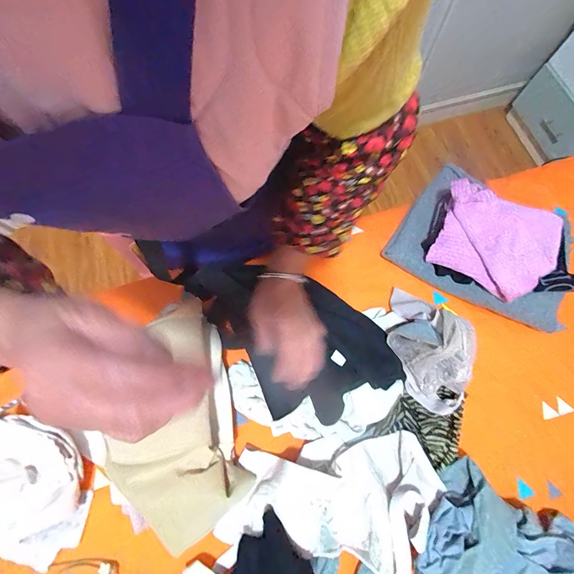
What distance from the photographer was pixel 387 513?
1.405ft

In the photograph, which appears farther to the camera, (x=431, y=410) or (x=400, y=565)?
(x=431, y=410)

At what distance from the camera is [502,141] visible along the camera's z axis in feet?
4.12

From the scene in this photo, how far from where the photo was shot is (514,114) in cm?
122.3

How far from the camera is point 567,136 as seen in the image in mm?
1086

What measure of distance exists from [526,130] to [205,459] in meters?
1.59

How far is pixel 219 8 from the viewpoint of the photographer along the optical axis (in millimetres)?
102

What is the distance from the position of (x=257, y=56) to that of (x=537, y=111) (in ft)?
5.04

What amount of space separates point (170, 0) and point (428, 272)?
21.87 inches

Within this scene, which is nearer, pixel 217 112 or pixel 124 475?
pixel 217 112

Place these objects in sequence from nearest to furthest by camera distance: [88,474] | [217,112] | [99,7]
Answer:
[99,7]
[217,112]
[88,474]

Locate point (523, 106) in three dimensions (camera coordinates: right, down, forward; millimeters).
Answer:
(934, -713, 1186)

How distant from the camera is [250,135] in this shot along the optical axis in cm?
14.8

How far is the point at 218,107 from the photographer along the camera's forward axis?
0.434ft

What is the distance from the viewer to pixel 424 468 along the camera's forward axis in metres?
0.46

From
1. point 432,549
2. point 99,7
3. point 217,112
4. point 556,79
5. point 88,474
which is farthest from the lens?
point 556,79

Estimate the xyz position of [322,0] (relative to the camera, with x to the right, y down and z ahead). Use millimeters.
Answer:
(12, -95, 100)

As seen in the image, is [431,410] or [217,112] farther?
[431,410]

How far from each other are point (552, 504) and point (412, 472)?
9.68 inches

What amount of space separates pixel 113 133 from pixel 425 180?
130.8 cm

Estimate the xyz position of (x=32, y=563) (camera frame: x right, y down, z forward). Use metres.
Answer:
(-0.370, 0.401, 0.437)

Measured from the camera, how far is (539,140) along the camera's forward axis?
1.18 meters
